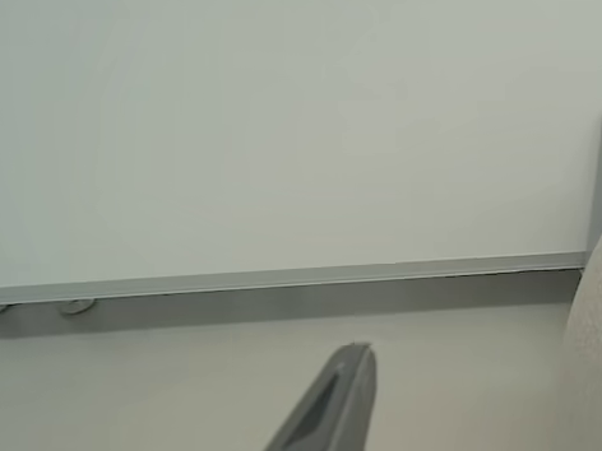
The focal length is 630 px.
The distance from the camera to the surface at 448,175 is 22.1 in.
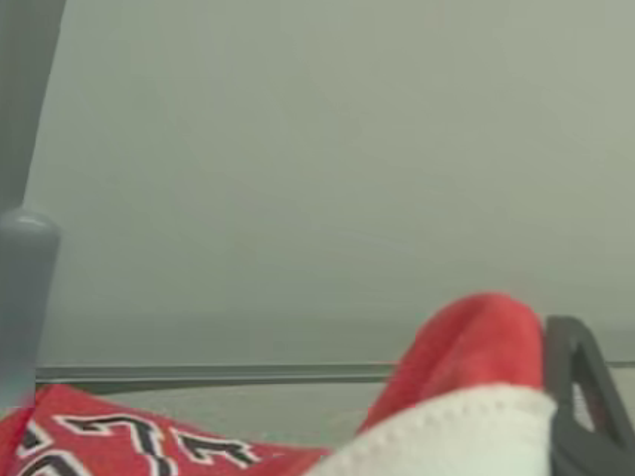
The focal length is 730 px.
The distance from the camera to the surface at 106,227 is 23.0 in.
